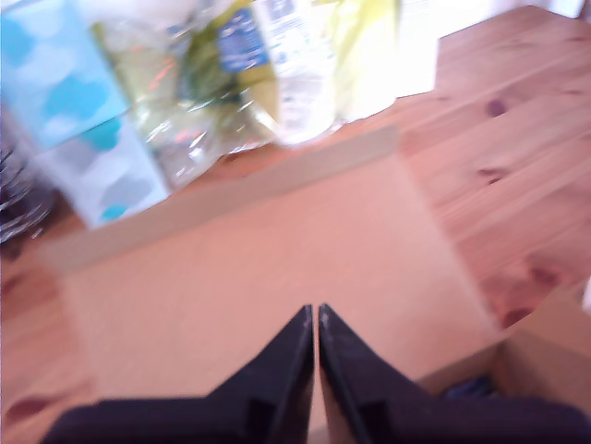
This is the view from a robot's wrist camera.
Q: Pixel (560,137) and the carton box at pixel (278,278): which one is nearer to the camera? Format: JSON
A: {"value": "carton box at pixel (278,278)"}
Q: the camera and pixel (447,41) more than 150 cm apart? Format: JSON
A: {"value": false}
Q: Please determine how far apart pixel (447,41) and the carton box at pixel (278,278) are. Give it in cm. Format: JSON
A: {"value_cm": 65.3}
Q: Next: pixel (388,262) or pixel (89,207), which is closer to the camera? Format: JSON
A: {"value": "pixel (388,262)"}
